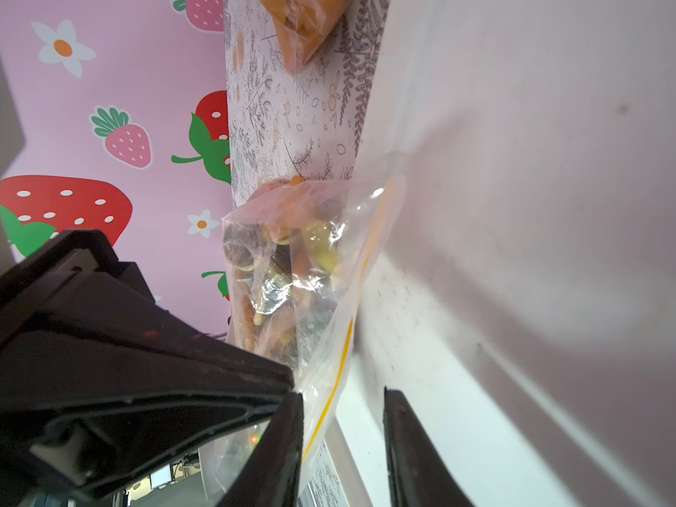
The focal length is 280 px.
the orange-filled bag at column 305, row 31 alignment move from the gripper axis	left 2 cm, up 12 cm
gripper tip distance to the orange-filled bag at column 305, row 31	16 cm
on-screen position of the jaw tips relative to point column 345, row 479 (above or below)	above
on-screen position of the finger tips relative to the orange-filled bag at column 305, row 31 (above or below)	below
